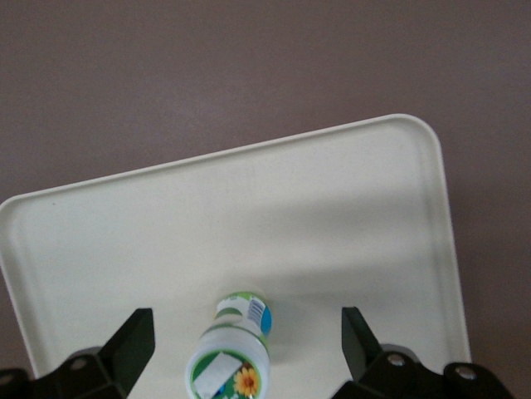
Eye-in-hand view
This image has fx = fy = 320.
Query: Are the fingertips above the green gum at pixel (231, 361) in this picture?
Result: yes
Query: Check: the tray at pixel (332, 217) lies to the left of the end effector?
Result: no
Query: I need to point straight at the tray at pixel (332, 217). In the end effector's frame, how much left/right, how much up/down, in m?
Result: 0.062 meters right and 0.023 meters up
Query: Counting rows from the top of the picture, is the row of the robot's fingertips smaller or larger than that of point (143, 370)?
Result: smaller
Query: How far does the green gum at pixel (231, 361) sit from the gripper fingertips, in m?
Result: 0.068 meters
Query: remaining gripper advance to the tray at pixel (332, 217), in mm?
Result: 121 millimeters
